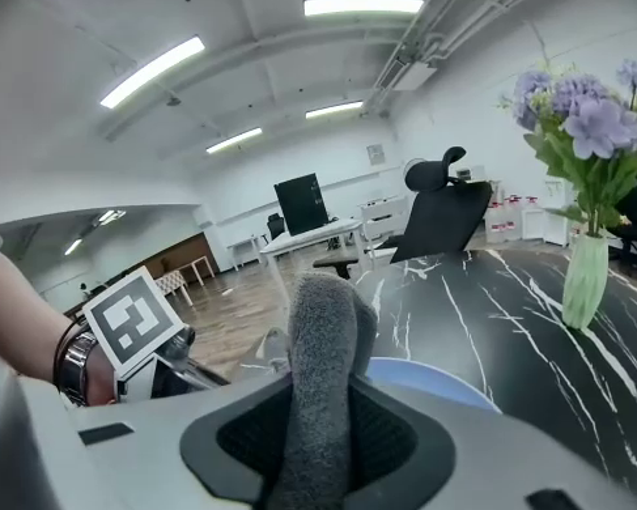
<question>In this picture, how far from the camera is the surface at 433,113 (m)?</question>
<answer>3.12 m</answer>
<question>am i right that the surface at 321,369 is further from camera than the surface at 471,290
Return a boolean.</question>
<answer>False</answer>
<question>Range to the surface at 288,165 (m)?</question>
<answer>4.94 m</answer>
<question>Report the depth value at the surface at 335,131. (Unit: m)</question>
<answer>4.74 m</answer>
